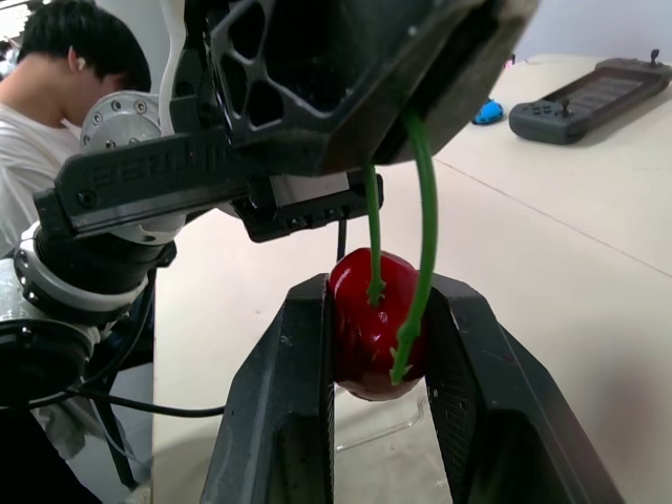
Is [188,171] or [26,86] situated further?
[26,86]

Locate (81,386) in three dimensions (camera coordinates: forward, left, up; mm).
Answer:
(248, 155, -82)

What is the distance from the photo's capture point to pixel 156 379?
1.209ft

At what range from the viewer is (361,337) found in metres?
0.076

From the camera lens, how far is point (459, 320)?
68 millimetres

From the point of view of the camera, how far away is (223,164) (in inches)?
4.09

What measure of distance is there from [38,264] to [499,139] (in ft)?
1.666

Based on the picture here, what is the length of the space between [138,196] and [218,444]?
69mm

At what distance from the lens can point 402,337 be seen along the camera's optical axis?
74mm

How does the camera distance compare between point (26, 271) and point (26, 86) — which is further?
point (26, 86)

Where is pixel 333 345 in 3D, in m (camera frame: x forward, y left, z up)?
(0.077, 0.001, -0.018)

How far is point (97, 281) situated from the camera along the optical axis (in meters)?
0.220

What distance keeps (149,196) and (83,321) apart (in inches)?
6.64

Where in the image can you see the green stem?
(374,230)

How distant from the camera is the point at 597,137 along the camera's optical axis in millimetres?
473

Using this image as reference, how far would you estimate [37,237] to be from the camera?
218 mm

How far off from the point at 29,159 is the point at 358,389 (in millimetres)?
975

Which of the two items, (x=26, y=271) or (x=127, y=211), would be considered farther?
(x=26, y=271)
